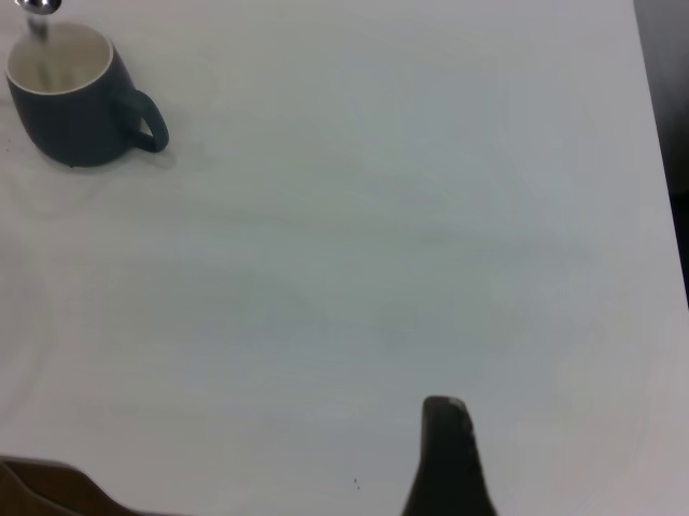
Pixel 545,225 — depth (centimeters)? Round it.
55 centimeters.
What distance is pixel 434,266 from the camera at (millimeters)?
532 millimeters from the camera.
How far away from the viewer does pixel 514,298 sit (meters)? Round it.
Close to 0.52 meters.
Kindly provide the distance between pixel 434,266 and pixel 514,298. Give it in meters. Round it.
My estimate is 0.07 meters.
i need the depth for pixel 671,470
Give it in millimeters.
Estimated at 460 millimeters.
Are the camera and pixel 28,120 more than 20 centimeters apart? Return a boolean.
True
